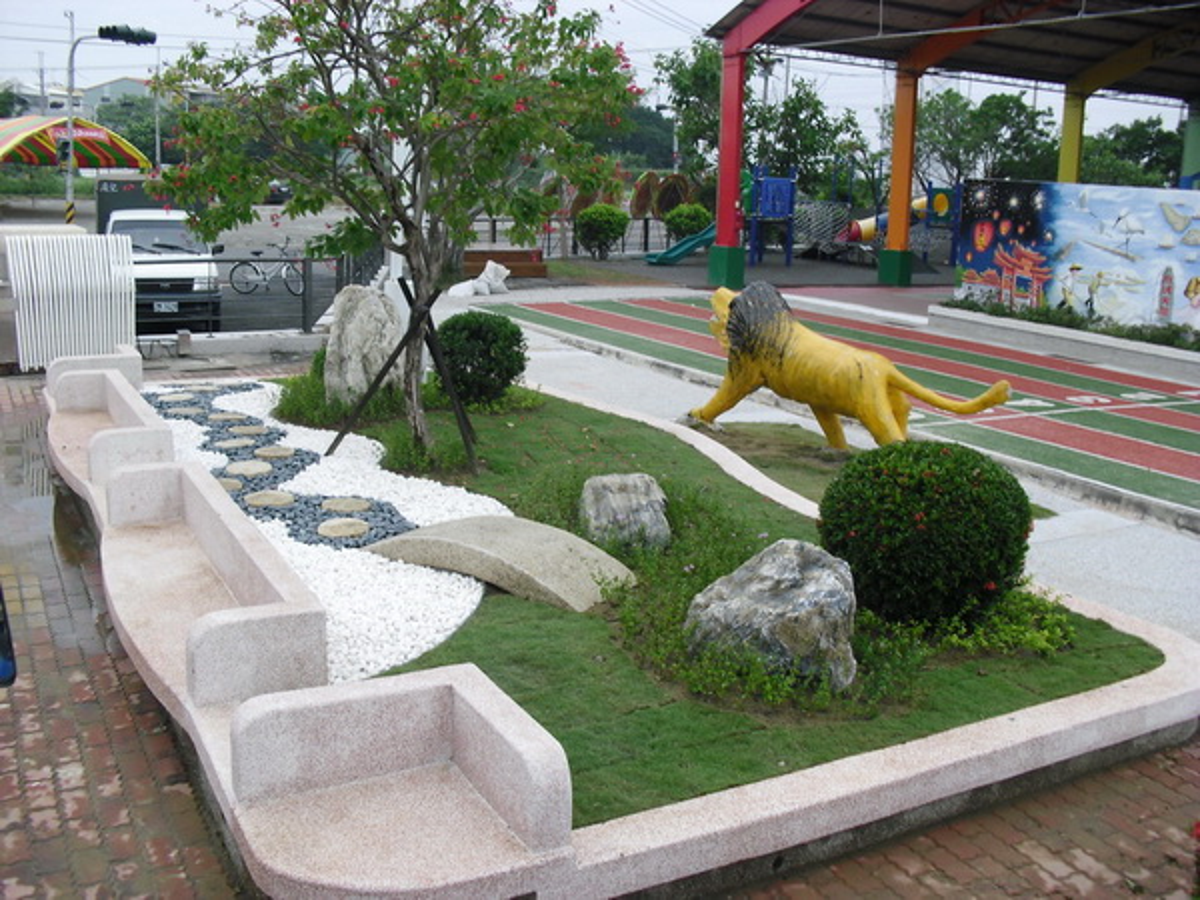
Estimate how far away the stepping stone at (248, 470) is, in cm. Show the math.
Opposite edges: (226, 471), (271, 466)
Actual span ≈ 33.0 cm
Apparent span = √((271 − 226)² + (471 − 466)²) = 45 px
Focal length ≈ 1250 px
Distance = focal length × actual span ÷ apparent span = 1250 × 33.0 ÷ 45 = 916.7 cm
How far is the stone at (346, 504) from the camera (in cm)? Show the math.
Opposite edges: (321, 505), (370, 505)
Actual span ≈ 31.7 cm
Apparent span = 370 − 321 = 49 px
Distance = focal length × actual span ÷ apparent span = 1250 × 31.7 ÷ 49 = 808.7 cm
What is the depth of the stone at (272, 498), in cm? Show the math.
Opposite edges: (244, 498), (294, 499)
Actual span ≈ 33.3 cm
Apparent span = √((294 − 244)² + (499 − 498)²) = 50 px
Distance = focal length × actual span ÷ apparent span = 1250 × 33.3 ÷ 50 = 832.5 cm
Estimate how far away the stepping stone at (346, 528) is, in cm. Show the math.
Opposite edges: (317, 529), (369, 527)
Actual span ≈ 31.1 cm
Apparent span = √((369 − 317)² + (529 − 527)²) = 52 px
Distance = focal length × actual span ÷ apparent span = 1250 × 31.1 ÷ 52 = 747.6 cm
